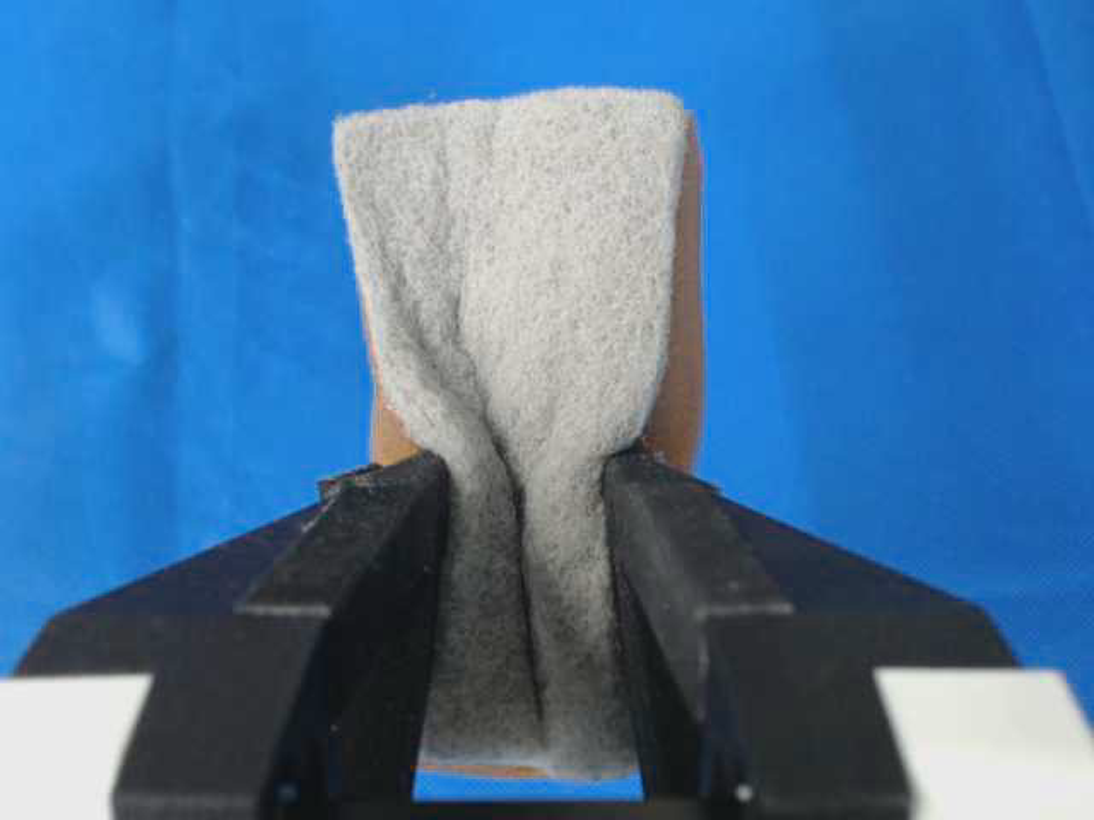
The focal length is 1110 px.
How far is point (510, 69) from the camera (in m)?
0.37
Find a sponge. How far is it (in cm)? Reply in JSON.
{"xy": [515, 275], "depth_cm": 16.0}
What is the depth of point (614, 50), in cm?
37.1
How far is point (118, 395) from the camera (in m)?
0.33
